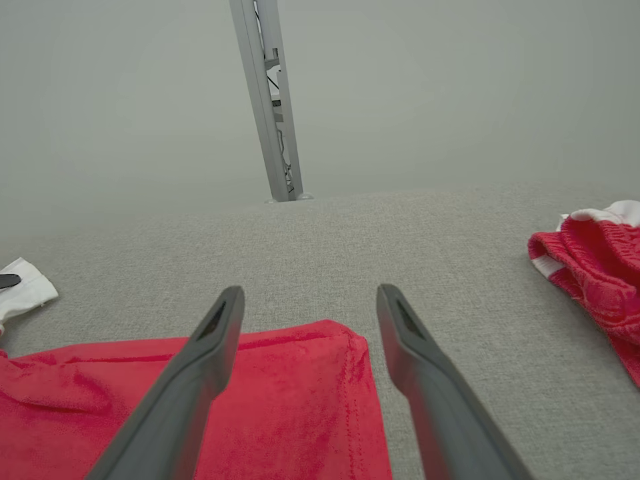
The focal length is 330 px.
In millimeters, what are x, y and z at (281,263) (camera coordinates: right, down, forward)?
(-33, 19, 270)

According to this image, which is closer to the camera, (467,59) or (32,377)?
(32,377)

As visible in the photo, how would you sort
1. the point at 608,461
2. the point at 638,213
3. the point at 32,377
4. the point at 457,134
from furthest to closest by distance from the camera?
the point at 457,134 > the point at 638,213 > the point at 32,377 > the point at 608,461

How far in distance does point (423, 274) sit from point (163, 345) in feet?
0.603

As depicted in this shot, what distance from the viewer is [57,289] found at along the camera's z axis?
0.269 metres

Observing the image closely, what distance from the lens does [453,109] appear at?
0.610 m

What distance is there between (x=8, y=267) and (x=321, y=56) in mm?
526

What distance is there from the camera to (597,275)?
18.8 cm

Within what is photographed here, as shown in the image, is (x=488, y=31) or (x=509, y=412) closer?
(x=509, y=412)

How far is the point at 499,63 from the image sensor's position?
1.874 feet

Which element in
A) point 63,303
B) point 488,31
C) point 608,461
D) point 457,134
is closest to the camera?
point 608,461

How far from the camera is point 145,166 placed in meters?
0.656

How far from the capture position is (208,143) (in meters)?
0.638

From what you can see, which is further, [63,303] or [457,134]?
[457,134]

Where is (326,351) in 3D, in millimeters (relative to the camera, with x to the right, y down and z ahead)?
(3, 60, 174)

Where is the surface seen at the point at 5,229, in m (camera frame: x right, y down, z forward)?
(-0.727, -0.027, 0.715)

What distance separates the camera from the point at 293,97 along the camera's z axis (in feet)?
1.982

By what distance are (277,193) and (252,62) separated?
0.782 feet

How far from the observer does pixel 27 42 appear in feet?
1.764

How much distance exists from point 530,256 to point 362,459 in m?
0.190

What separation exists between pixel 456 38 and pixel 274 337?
1.908ft

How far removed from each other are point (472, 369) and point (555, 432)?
44mm

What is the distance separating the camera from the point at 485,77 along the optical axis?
583 millimetres
